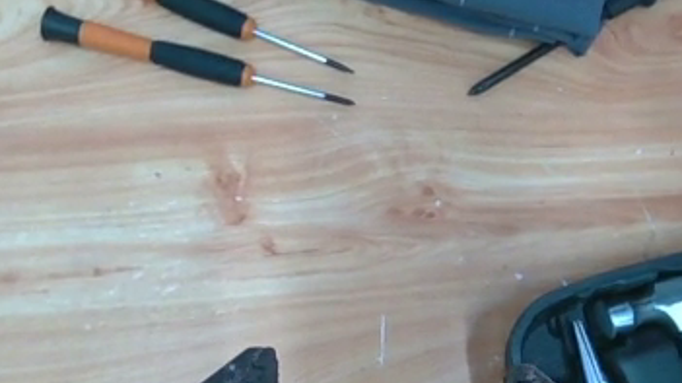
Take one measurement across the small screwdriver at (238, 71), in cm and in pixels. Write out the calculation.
Physical span ≈ 14.1 cm
Edge pixels: (40, 22), (350, 99)
Span in the image = √((350 - 40)² + (99 - 22)²) = 319 px
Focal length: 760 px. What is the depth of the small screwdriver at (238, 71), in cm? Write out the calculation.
Distance = focal length × physical span / span in the image = 760 × 14.1 / 319 = 33.6 cm
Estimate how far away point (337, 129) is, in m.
0.36
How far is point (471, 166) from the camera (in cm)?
36.3
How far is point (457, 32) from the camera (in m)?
0.37
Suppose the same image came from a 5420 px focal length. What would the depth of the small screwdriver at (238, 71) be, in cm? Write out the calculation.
Distance = focal length × physical span / span in the image = 5420 × 14.1 / 319 = 239.6 cm
